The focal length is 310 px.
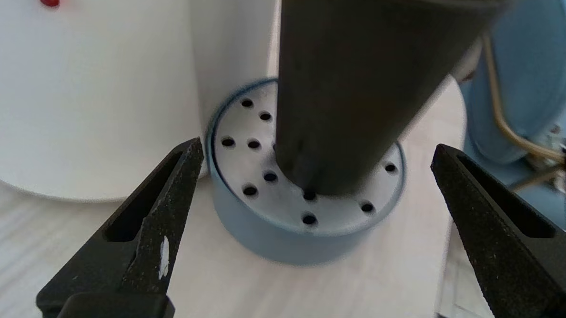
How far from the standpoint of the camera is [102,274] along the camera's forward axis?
70 millimetres

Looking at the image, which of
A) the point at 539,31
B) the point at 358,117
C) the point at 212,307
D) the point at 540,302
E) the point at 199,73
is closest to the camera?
the point at 540,302

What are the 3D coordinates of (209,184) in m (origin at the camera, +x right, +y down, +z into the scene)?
(-0.052, 0.018, 0.220)

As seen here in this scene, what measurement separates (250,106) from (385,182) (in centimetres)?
10.0

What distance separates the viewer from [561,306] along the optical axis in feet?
0.21

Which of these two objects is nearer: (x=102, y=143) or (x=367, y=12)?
(x=367, y=12)

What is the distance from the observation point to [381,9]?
8.2 cm

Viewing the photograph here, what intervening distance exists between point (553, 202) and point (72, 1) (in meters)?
1.00

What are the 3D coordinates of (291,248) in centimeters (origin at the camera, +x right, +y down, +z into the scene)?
(0.5, 5.0, 17.2)

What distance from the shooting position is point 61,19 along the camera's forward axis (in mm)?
99

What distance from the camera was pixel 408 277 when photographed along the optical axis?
0.654 feet

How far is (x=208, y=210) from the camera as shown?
0.685 ft

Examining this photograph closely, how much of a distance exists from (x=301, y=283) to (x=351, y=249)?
0.04 m

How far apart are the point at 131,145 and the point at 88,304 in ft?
0.34

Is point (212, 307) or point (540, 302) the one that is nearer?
point (540, 302)

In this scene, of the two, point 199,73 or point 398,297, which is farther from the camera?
point 398,297

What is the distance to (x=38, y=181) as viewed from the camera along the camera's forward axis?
16.6cm

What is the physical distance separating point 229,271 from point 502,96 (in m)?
0.76

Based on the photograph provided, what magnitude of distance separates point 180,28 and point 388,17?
0.261 feet

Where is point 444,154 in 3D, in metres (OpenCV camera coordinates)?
(0.061, -0.001, 0.114)

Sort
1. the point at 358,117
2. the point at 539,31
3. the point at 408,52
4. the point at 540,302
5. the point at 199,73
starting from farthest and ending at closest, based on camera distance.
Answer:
the point at 539,31, the point at 199,73, the point at 358,117, the point at 408,52, the point at 540,302

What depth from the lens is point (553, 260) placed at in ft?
0.23

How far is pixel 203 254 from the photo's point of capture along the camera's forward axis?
0.625 ft
